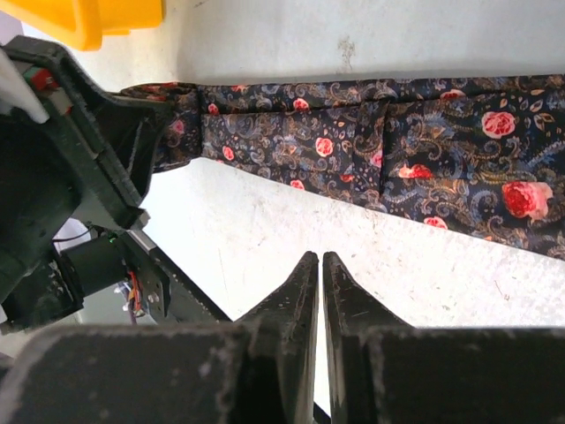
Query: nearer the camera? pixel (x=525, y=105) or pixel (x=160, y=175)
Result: Pixel (x=525, y=105)
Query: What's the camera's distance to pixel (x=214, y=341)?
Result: 1.4 inches
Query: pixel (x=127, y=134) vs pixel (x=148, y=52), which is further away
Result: Pixel (x=148, y=52)
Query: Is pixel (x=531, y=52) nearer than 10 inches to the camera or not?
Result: Yes
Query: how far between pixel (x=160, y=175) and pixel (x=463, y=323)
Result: 11.7 inches
